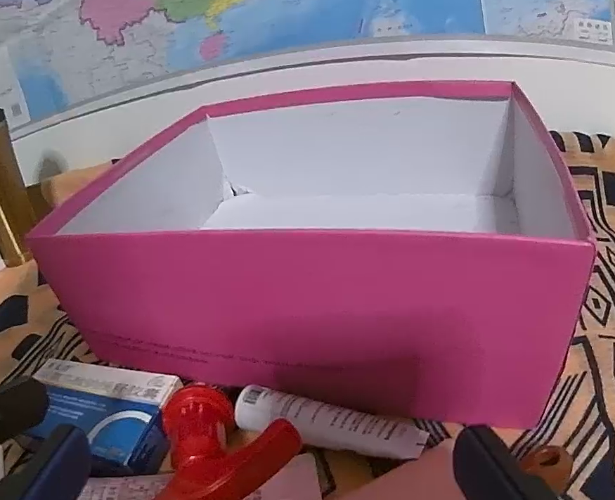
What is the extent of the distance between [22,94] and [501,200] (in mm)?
664

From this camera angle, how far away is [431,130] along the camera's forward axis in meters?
0.348

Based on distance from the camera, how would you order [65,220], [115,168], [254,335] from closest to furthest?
[254,335], [65,220], [115,168]

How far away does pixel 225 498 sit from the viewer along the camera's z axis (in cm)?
12.7

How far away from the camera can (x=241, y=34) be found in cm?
40.8

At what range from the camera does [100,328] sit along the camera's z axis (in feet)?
0.804

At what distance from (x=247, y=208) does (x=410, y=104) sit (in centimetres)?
18.4

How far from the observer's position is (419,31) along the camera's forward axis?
1.166 feet

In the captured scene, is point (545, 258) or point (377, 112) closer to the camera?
point (545, 258)

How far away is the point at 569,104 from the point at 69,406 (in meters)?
0.461

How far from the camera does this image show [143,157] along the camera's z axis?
0.330 meters

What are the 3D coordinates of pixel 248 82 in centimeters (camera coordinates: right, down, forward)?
(-5.9, -18.1, 43.7)

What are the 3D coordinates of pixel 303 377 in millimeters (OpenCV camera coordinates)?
(-2, 62, 204)

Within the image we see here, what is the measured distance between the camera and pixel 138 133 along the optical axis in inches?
20.19

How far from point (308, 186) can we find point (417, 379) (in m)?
0.269

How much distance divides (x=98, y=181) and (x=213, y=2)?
0.245 m

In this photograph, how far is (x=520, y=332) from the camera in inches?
5.83

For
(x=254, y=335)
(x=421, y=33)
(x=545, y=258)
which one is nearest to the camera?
(x=545, y=258)

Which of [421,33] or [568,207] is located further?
[421,33]

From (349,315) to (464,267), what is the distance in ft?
0.169

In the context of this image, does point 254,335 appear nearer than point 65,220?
Yes

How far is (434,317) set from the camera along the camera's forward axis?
0.158m

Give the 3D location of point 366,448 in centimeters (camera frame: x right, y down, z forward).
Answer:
(2.8, 8.7, 17.6)
